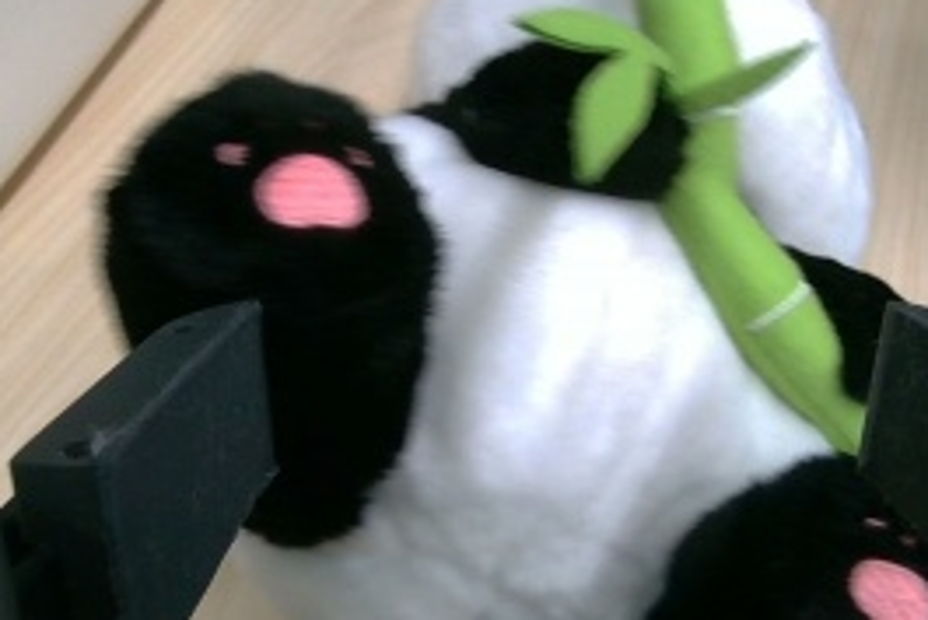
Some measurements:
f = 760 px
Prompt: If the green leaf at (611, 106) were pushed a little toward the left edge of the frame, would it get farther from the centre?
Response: no

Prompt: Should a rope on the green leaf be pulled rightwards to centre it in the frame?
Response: no

